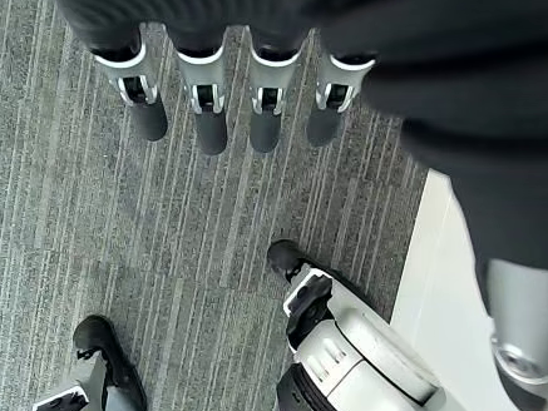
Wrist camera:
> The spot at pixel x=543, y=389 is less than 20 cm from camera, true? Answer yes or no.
Yes
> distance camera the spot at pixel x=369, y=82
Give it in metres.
0.075 m.
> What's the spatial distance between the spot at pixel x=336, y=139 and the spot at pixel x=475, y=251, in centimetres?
53.8 cm or so.
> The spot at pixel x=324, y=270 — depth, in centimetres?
About 61.7 cm.
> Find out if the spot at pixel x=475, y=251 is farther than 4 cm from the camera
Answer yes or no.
Yes
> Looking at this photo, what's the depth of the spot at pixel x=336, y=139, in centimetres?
60.6 cm, roughly.
